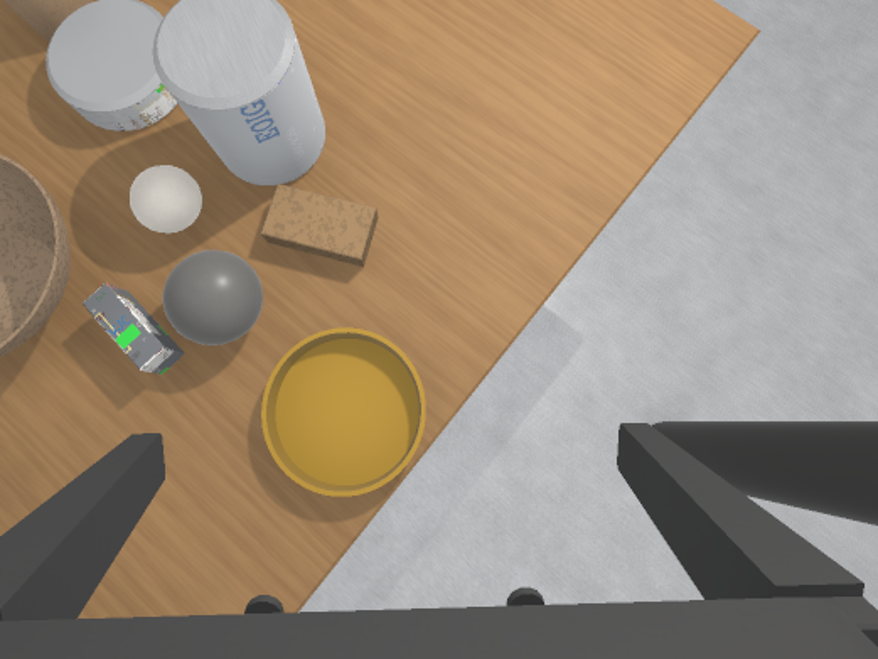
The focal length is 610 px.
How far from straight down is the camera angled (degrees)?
9 degrees

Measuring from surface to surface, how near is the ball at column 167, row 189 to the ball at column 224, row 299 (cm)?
2.6 centimeters

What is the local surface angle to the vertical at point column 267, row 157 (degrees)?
0 degrees

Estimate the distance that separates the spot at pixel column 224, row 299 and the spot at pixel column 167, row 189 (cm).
8.3 centimeters

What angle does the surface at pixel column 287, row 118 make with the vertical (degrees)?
0 degrees

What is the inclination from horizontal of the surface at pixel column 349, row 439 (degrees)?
0 degrees

